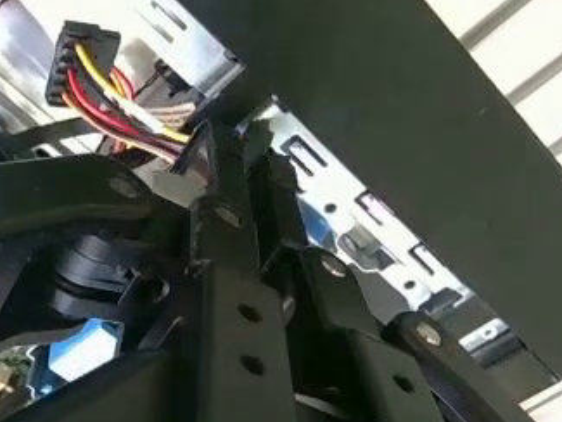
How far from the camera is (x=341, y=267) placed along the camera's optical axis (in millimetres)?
135

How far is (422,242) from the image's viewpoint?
181 millimetres

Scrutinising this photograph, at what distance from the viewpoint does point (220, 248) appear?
112mm

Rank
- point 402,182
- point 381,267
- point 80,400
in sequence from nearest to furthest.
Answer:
point 80,400 → point 402,182 → point 381,267

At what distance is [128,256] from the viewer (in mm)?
107

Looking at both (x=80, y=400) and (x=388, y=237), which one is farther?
(x=388, y=237)

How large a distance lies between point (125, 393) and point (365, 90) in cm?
9.7

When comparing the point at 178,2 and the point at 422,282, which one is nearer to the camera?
the point at 178,2

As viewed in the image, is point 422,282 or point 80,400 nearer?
point 80,400

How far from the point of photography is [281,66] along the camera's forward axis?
149 mm

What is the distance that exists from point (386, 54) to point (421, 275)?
0.066 m

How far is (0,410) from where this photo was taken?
415 mm

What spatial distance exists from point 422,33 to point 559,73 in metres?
0.232

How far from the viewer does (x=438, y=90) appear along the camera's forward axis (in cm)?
15.4

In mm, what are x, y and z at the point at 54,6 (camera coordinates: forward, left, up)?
(306, 104, 95)

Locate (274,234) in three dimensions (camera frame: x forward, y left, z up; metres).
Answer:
(0.142, 0.002, -0.005)

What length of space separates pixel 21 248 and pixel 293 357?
0.050 m

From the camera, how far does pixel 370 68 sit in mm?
151

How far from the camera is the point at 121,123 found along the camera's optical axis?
0.166 meters

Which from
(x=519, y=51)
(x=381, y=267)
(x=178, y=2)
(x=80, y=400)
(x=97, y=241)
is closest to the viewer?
(x=80, y=400)

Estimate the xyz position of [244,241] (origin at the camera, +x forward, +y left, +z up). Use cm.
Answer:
(11.8, 0.6, -0.5)

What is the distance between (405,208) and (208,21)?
0.215 ft
